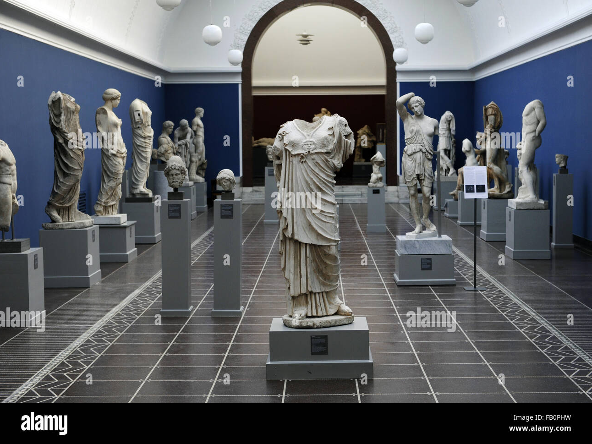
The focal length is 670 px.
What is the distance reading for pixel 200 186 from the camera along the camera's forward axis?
20.6 m

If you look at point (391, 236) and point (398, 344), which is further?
point (391, 236)

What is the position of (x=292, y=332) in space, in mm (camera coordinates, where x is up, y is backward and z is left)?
(-1006, -6086, 35)

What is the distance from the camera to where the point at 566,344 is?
277 inches

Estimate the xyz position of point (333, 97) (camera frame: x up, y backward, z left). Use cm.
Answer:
(610, -3272, -183)

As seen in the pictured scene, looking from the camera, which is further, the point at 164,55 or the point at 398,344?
the point at 164,55

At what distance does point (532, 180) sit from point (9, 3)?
9348 mm

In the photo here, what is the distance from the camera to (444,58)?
23.0m

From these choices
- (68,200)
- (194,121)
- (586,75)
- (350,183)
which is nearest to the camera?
(68,200)

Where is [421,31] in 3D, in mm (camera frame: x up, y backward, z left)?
(4956, -17375, -3258)

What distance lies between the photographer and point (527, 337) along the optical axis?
7.36 metres

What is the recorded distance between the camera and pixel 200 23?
23.3 metres

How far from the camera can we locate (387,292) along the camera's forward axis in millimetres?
9672

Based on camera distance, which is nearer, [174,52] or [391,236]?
[391,236]

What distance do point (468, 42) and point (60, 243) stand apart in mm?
17282

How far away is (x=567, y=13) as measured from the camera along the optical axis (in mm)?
14148

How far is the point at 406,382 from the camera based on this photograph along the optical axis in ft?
19.7

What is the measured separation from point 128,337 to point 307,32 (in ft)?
85.4

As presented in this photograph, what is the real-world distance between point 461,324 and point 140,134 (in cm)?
907

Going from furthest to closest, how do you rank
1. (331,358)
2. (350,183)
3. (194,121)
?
(350,183)
(194,121)
(331,358)

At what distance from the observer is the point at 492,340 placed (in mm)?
7254

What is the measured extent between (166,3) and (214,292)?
7.38 meters

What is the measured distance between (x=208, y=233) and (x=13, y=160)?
25.5 ft
